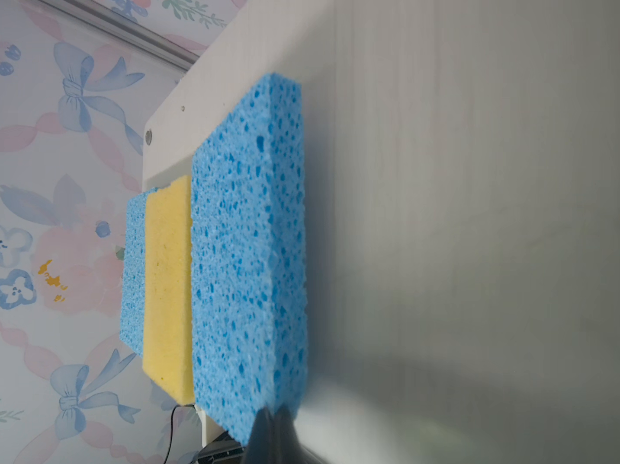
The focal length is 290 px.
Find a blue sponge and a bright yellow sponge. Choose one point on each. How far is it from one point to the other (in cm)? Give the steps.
Blue sponge: at (132, 317), depth ≈ 24.7 cm
Bright yellow sponge: at (166, 330), depth ≈ 17.5 cm
Gap across the image ≈ 5.7 cm
Depth gap = 24.7 - 17.5 = 7.2 cm
Total distance = sqrt(gap across the image^2 + depth gap^2) = sqrt(5.7^2 + 7.2^2) = 9.2 cm
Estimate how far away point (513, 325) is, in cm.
6.2
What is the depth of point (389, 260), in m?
0.09
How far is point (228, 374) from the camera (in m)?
0.11
